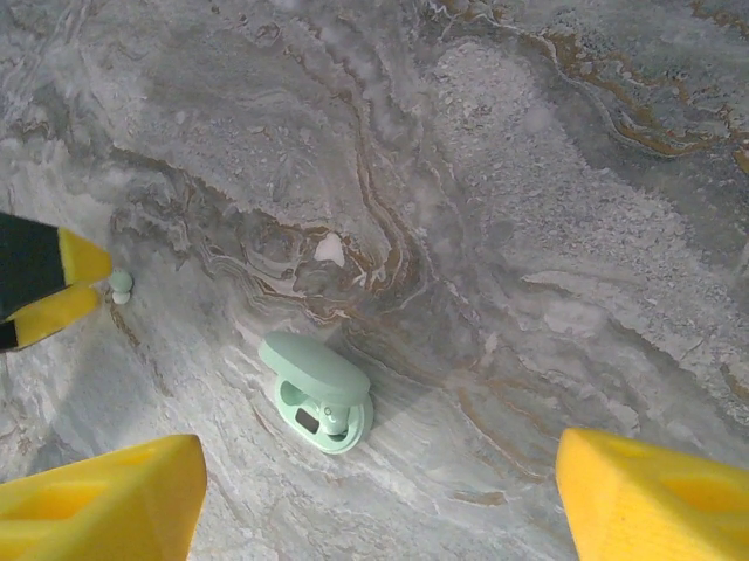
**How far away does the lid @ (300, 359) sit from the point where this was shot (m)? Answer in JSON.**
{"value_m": 0.203}

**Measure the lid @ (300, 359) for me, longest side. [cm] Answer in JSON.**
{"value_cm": 5.6}

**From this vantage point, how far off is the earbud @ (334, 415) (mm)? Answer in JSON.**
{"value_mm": 225}

